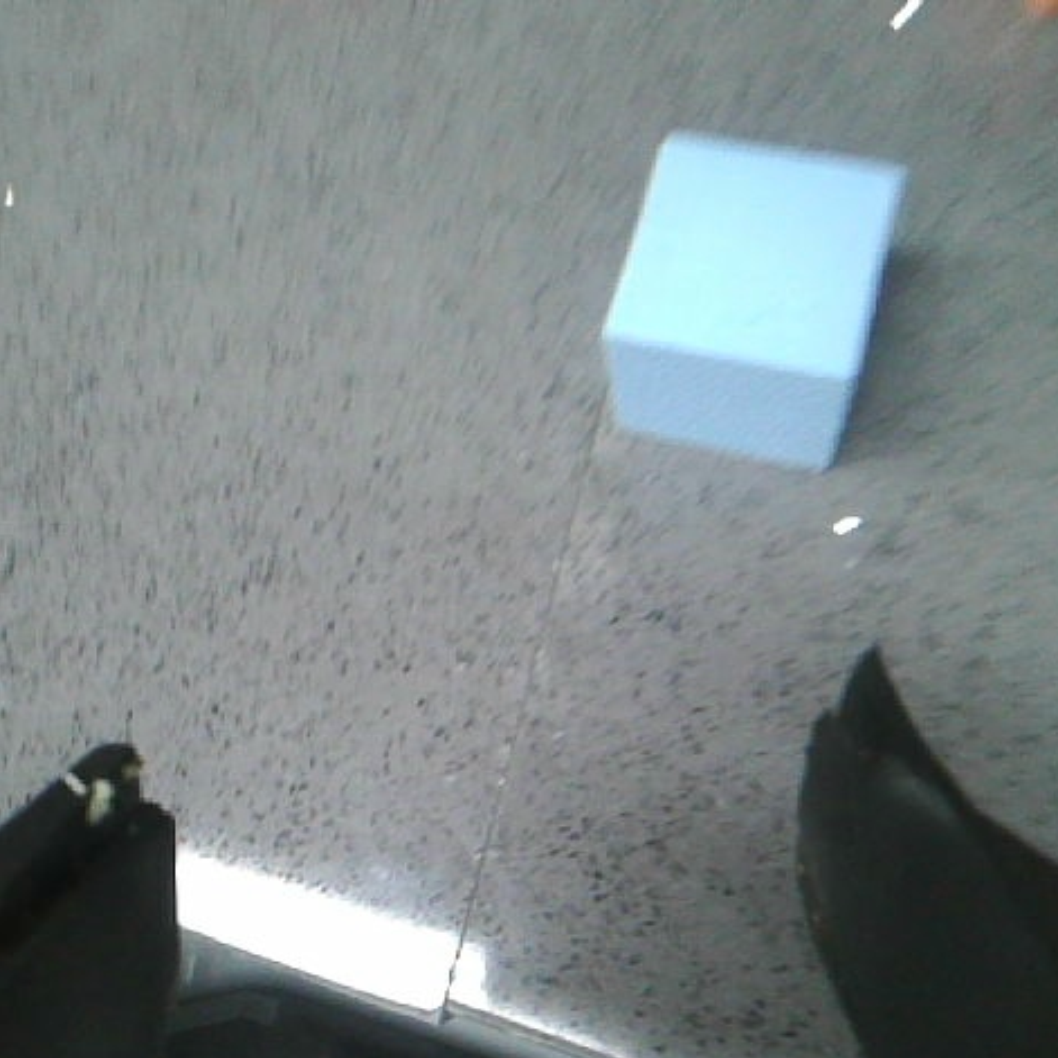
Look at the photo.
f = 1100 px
### How wide is the block seen at (744, 302) where the fingers would close on it?
6.1 cm.

### What is the depth value of the block seen at (744, 302)?
27.4 cm.

